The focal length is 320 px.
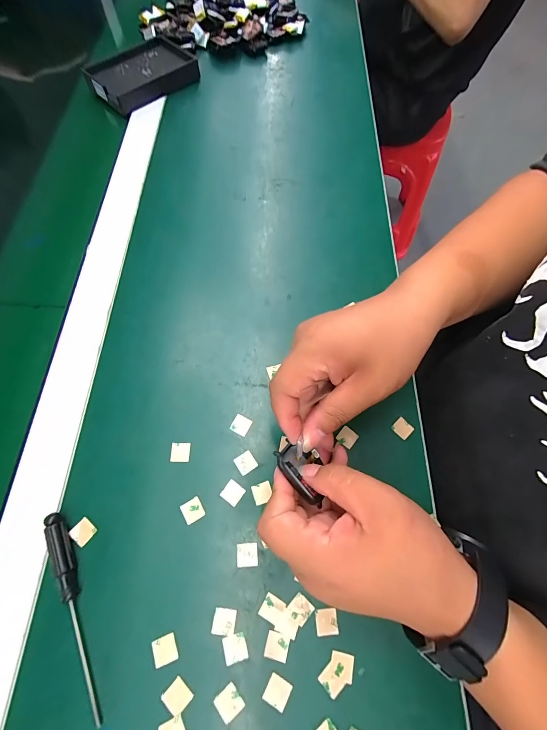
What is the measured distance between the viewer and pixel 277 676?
0.221 metres

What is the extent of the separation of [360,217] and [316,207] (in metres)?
0.055

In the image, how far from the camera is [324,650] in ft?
0.743

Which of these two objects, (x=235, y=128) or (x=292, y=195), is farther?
(x=235, y=128)

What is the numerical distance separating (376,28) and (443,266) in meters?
0.898

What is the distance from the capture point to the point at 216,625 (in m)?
0.229

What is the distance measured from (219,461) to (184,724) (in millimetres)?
164

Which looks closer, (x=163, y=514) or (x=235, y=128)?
(x=163, y=514)

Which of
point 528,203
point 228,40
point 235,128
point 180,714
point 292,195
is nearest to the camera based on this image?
point 180,714

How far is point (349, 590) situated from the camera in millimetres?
184

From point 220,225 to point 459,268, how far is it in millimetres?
258

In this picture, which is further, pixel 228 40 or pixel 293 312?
pixel 228 40

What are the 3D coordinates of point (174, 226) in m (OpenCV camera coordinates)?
(-0.113, -0.158, 0.369)

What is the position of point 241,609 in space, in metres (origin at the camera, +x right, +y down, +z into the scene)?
(-0.023, 0.177, 0.235)

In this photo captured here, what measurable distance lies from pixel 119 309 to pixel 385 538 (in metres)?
0.300

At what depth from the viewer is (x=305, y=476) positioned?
0.230 meters

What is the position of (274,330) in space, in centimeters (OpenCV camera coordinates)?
(0.1, -3.5, 32.8)

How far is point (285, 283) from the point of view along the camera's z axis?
1.140ft

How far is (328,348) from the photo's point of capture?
206mm

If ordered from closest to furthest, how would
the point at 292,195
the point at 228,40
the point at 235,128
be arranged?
1. the point at 292,195
2. the point at 235,128
3. the point at 228,40

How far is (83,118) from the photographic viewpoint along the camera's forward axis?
1.569 ft

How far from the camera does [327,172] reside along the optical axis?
41.5 cm

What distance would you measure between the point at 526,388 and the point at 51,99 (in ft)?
4.271
